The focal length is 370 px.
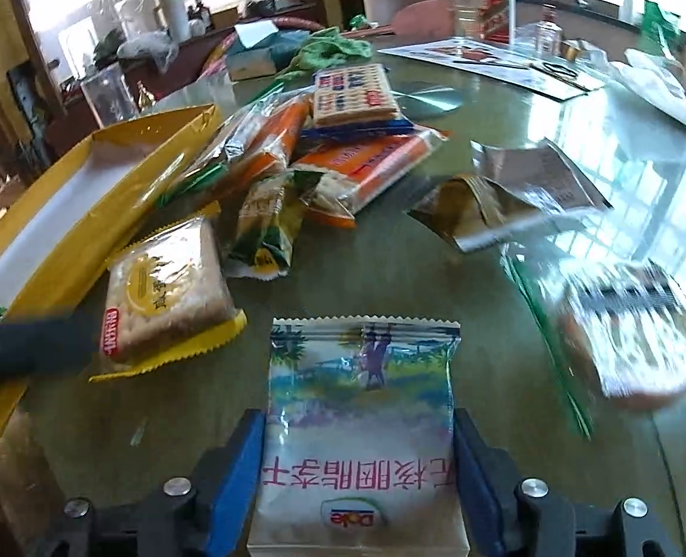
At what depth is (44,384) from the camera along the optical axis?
19.3cm

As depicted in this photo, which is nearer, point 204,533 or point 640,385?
point 204,533

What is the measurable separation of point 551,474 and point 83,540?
0.165 m

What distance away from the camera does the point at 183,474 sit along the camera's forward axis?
14.5 cm

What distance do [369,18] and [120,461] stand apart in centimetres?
209.2

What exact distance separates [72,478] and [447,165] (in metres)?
0.322

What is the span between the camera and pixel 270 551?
0.080 meters

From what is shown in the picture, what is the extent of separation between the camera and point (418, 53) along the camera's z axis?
49.0 centimetres

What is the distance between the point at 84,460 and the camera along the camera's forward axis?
152 millimetres

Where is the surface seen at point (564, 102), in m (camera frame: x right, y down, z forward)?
(0.254, -0.218, 0.336)

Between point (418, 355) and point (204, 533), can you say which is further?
point (418, 355)

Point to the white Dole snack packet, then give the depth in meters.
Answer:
(361, 451), 0.100 meters

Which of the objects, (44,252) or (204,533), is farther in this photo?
(44,252)

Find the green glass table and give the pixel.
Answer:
(476,267)

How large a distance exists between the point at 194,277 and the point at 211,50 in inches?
59.03

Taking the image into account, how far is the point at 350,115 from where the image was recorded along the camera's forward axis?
0.221 metres

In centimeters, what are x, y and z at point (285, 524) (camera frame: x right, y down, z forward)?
(-1.7, 6.9, 8.5)

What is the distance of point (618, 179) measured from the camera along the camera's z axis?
23.7cm

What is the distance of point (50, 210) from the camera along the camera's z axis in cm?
31.4
